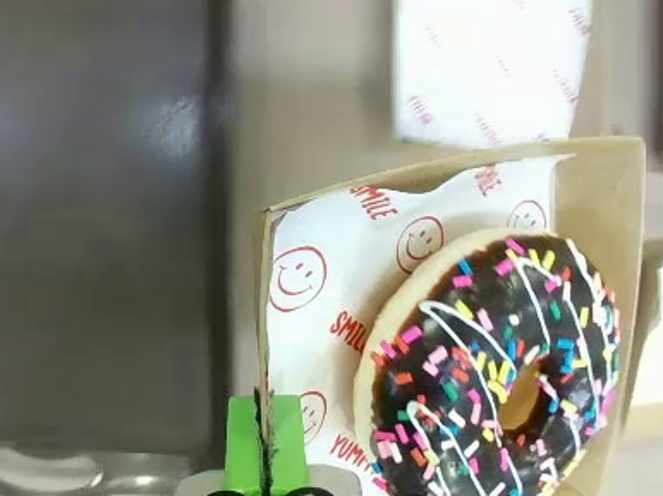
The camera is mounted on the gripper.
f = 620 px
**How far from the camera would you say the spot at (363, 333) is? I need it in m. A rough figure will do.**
I'd estimate 0.15 m.

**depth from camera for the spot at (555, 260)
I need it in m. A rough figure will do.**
Around 0.17 m.

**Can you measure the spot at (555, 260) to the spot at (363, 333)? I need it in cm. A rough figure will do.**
I get 6 cm.

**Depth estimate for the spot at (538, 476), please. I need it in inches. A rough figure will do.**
7 in, roughly.

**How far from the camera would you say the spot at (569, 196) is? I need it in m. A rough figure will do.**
0.18 m, roughly.

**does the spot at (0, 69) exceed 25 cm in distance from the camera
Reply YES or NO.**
YES.

